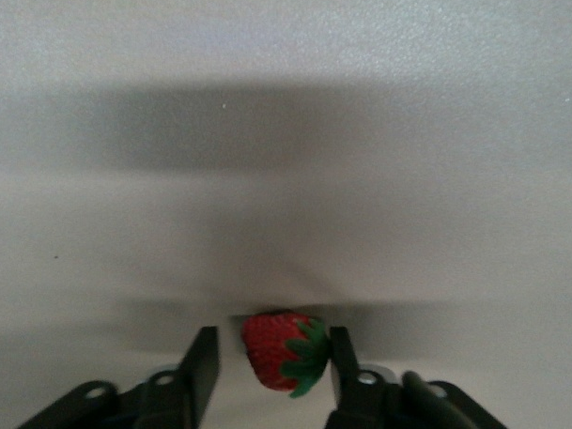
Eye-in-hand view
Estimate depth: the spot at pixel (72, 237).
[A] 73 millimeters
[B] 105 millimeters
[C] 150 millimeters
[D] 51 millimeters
[C] 150 millimeters
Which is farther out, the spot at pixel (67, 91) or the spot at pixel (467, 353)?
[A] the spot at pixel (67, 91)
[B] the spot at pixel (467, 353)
[B] the spot at pixel (467, 353)
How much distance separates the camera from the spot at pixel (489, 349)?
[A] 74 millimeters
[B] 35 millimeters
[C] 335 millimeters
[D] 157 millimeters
[D] 157 millimeters
